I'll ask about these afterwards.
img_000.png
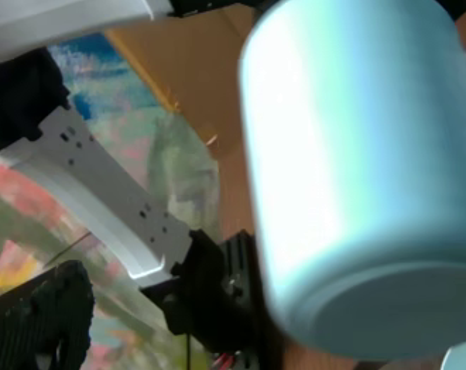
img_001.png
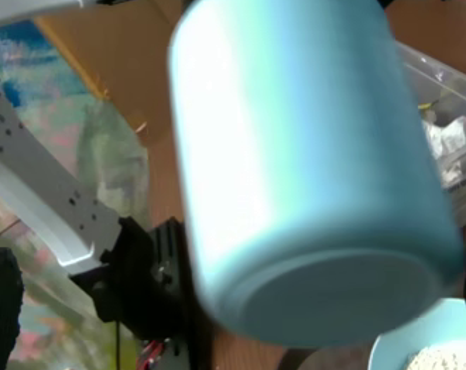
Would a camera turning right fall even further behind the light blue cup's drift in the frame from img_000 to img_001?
Yes.
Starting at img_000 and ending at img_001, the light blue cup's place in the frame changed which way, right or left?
Left.
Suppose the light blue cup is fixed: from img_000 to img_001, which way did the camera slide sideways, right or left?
Right.
